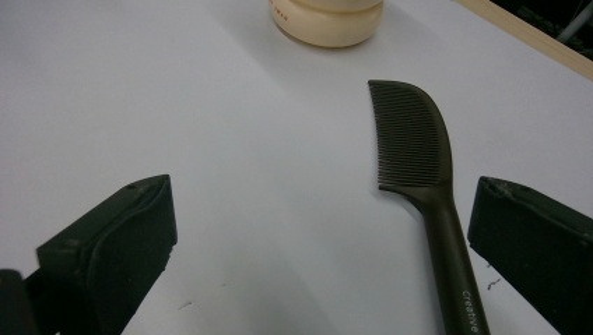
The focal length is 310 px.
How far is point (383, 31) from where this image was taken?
0.947ft

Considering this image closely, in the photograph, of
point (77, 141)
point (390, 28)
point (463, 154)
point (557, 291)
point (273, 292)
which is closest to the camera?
point (557, 291)

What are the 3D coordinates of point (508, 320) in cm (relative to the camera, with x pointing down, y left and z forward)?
(7.9, -11.0, 15.6)

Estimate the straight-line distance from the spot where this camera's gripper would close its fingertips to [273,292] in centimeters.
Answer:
7.1

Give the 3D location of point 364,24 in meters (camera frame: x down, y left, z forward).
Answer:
(-0.116, -0.055, 0.246)

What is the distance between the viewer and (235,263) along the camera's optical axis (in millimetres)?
157

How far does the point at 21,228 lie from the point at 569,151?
1.168ft

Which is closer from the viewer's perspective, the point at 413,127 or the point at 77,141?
the point at 77,141

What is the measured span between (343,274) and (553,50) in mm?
376

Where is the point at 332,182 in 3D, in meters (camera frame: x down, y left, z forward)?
(0.009, -0.022, 0.190)

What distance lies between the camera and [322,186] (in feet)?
0.614

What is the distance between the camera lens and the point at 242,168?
18.8 cm

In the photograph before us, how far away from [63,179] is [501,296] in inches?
9.84

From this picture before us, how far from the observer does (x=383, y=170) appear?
0.194 metres

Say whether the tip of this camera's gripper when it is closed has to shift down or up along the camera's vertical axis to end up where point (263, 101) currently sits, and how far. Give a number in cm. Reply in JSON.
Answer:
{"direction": "up", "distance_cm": 5.5}

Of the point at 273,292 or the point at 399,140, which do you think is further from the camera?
the point at 399,140

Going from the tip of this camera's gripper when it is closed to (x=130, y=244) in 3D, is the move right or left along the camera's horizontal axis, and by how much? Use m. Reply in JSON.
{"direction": "left", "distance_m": 0.044}

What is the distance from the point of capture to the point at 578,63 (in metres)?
0.335

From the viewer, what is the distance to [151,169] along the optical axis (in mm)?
181

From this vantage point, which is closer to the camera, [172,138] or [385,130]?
[172,138]

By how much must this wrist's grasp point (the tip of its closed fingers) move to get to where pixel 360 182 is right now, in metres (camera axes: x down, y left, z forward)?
(0.003, -0.032, 0.079)

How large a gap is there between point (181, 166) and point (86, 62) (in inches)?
4.82

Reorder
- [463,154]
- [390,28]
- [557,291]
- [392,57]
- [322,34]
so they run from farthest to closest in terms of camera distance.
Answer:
[390,28] > [392,57] > [322,34] > [463,154] > [557,291]

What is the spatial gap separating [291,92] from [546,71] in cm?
24.3

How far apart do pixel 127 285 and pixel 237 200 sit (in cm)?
11.3

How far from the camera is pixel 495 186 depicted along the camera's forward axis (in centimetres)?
8.2

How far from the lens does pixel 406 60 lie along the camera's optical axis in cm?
26.7
